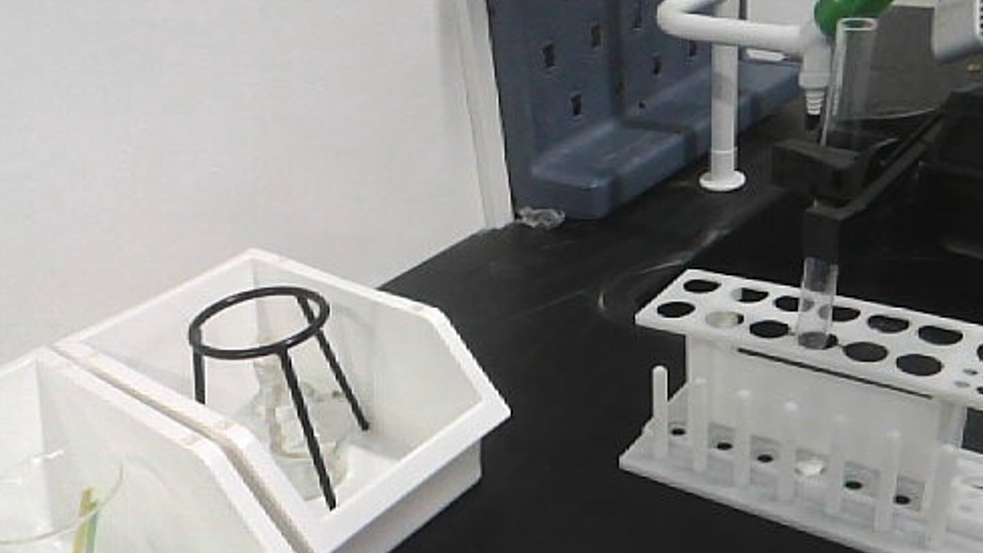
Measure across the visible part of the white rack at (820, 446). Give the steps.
True size ≈ 13.9 cm
Opposite edges: (800, 527), (857, 301)
Apparent size = √((857 - 800)² + (527 - 301)²) = 233 px
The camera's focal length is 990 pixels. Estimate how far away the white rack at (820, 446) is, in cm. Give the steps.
Distance from the camera = focal length × true size / apparent size = 990 × 13.9 / 233 = 59.1 cm
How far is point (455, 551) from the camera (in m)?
0.593
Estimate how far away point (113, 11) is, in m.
0.645
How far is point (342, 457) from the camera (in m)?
0.649
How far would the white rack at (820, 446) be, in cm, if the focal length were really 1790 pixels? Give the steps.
Distance from the camera = focal length × true size / apparent size = 1790 × 13.9 / 233 = 106.8 cm
